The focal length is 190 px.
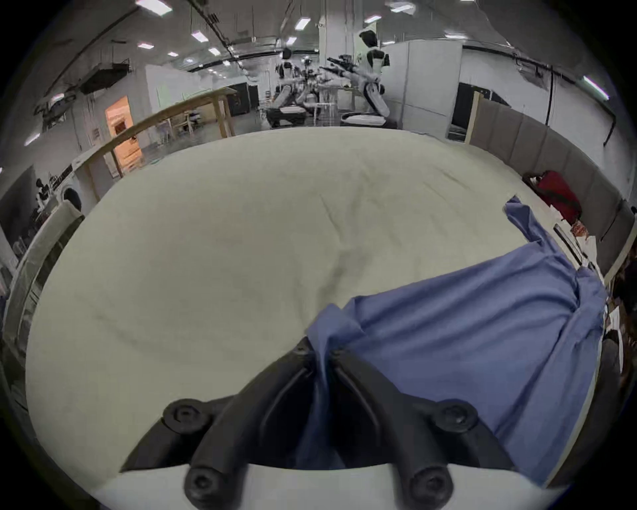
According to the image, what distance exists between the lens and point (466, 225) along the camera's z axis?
0.708ft

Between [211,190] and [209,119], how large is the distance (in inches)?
309.14

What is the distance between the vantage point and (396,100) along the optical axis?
2.37 metres

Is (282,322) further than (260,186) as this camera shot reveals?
No

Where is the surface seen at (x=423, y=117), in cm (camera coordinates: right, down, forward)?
(158.0, -209.6, 205.8)

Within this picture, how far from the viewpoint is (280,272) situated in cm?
16.3

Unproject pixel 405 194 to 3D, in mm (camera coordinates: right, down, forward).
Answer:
(134, -95, 263)

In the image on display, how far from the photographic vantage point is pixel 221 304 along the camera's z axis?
0.459 feet

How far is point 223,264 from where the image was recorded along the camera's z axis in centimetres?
16.9

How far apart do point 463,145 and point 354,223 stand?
107.9cm

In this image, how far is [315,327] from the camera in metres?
0.13

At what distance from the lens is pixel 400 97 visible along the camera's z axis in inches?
88.72

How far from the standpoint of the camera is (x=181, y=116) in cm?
350.4

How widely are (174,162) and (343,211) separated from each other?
65.7cm

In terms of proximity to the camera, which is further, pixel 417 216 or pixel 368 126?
pixel 368 126

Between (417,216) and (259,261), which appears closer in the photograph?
(259,261)

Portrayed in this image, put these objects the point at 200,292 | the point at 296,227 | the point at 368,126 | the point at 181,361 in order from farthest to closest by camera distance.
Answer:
the point at 368,126
the point at 296,227
the point at 200,292
the point at 181,361

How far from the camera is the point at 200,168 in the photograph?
38.2 cm

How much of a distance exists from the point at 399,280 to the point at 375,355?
0.222 ft

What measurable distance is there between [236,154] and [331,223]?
1.312ft

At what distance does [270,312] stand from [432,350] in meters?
0.13

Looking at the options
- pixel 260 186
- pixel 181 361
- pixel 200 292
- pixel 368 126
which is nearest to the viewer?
pixel 181 361

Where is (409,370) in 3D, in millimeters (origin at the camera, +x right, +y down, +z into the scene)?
(68, 87, 114)
